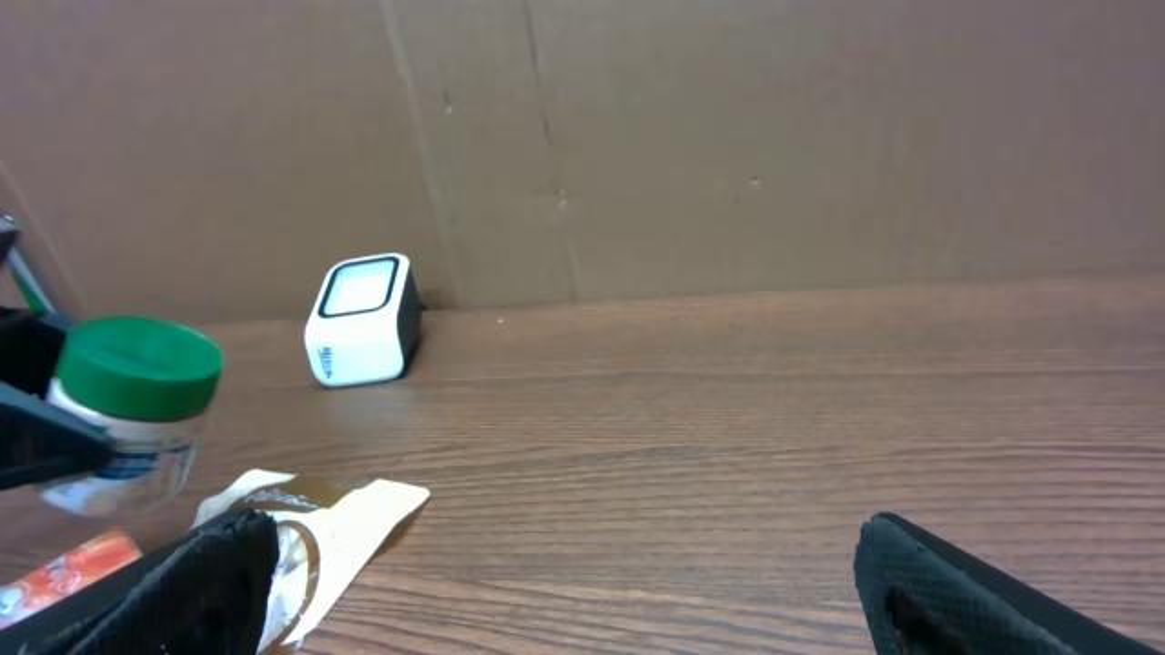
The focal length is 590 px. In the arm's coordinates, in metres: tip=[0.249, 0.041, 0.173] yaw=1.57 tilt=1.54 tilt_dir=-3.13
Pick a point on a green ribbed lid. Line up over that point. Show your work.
Green ribbed lid: pixel (139, 366)
Where the gripper would land: below the picture
Offset right in the picture ≈ -0.219 m
Offset up in the picture ≈ 0.170 m
Picture right, in the arm's axes = (cos(yaw), sin(yaw)) = (cos(1.57), sin(1.57)) = (0.001, 1.000)
Picture up, in the arm's axes = (-sin(yaw), cos(yaw)) = (-1.000, 0.001)
Move = offset right × picture right + offset up × picture up = -0.219 × (0.001, 1.000) + 0.170 × (-1.000, 0.001) = (-0.170, -0.219) m
New position = tip + move = (0.249, 0.041) + (-0.170, -0.219) = (0.079, -0.178) m
Distance to move = √((-0.170)² + (-0.219)²) = 0.277 m
Already lined up (within 0.02 m)? 0.277 ≥ 0.02, so no
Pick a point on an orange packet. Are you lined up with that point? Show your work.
Orange packet: pixel (106, 552)
Where the gripper would land: below the picture
Offset right in the picture ≈ -0.316 m
Offset up in the picture ≈ 0.185 m
Picture right, in the arm's axes = (cos(yaw), sin(yaw)) = (cos(1.57), sin(1.57)) = (0.001, 1.000)
Picture up, in the arm's axes = (-sin(yaw), cos(yaw)) = (-1.000, 0.001)
Move = offset right × picture right + offset up × picture up = -0.316 × (0.001, 1.000) + 0.185 × (-1.000, 0.001) = (-0.185, -0.316) m
New position = tip + move = (0.249, 0.041) + (-0.185, -0.316) = (0.064, -0.275) m
Distance to move = √((-0.185)² + (-0.316)²) = 0.366 m
Lined up (within 0.02 m)? 0.366 ≥ 0.02, so no
